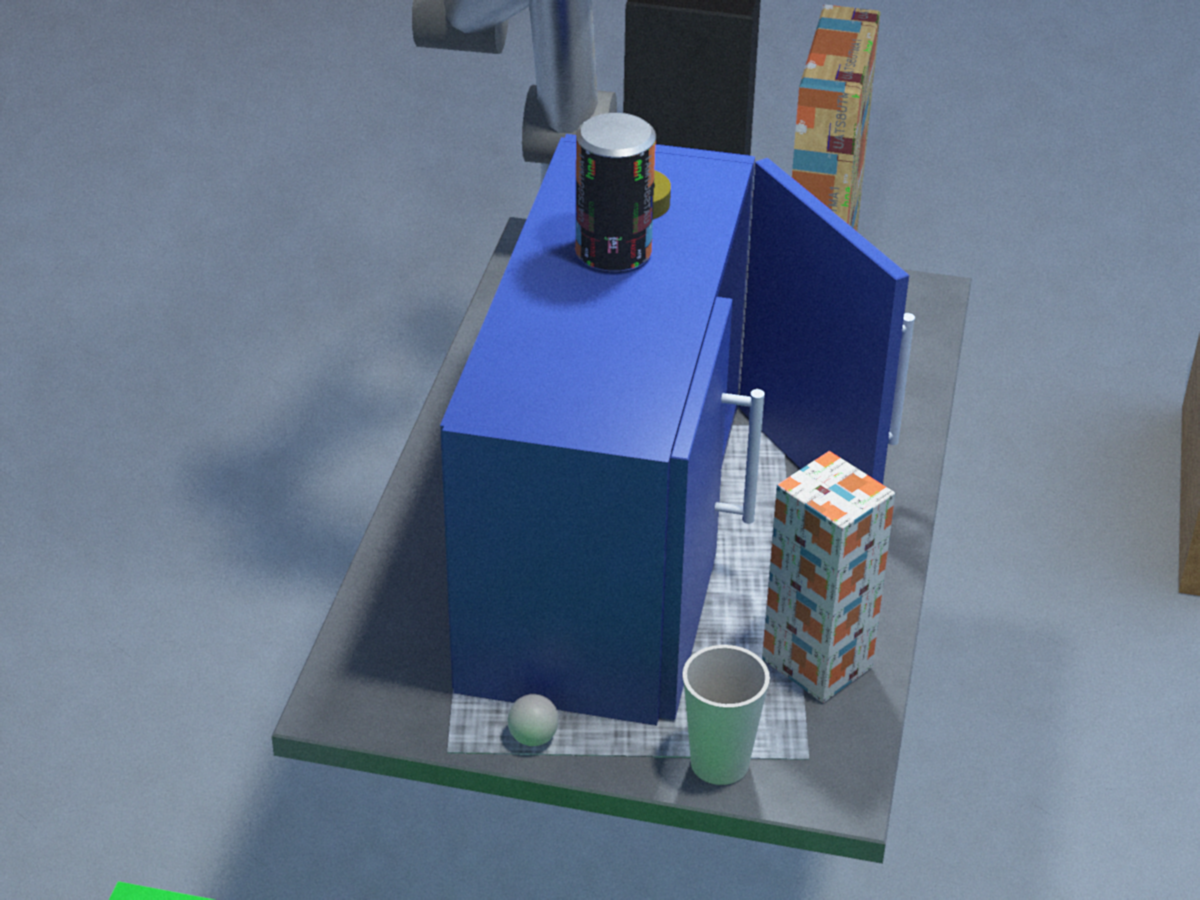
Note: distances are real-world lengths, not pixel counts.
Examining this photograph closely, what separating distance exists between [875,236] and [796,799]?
2232 mm

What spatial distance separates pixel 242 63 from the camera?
4.32m

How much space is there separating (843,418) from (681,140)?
172.1 centimetres

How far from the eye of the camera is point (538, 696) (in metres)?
1.80

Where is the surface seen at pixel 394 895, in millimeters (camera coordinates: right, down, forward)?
(-259, 561, 2716)

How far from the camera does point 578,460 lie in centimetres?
166.0

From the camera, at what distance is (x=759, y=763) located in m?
1.80

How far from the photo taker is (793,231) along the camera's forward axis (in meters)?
1.96

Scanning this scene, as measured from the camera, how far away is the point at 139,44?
437.7cm

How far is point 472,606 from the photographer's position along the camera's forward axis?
1784 mm

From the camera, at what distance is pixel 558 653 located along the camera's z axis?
70.78 inches

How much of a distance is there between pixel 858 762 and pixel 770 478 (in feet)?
1.21

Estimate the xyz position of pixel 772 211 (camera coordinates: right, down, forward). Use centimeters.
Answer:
(15.8, -21.9, 197.8)

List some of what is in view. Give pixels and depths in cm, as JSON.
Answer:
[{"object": "cup", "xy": [723, 710], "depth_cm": 170.8}, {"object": "can", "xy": [614, 192], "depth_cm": 178.0}]

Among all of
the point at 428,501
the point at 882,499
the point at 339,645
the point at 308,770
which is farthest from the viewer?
the point at 308,770

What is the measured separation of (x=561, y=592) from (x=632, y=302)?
25.1cm

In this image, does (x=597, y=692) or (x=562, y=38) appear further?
(x=562, y=38)

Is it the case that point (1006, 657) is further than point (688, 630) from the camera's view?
Yes
